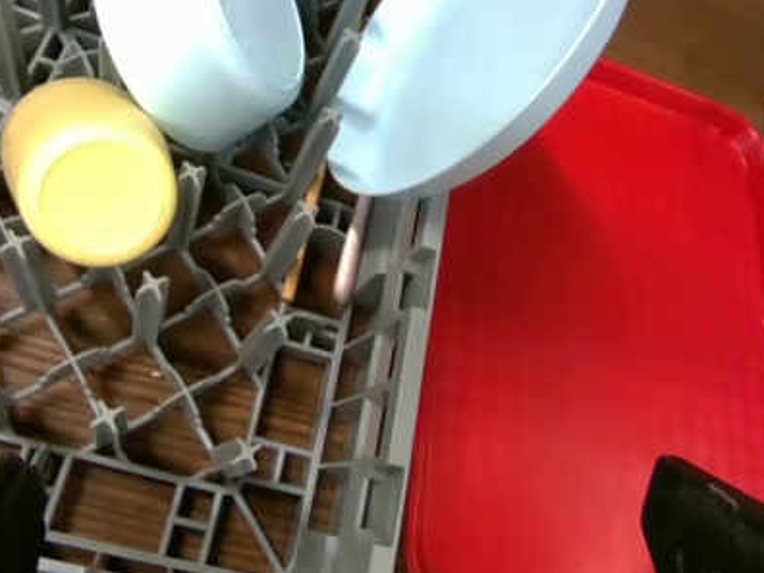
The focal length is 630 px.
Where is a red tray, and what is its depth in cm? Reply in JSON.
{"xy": [616, 350], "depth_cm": 41.8}
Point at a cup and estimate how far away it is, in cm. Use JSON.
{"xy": [83, 147], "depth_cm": 22.5}
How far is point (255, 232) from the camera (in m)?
0.36
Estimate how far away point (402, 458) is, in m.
0.24
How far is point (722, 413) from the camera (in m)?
0.43
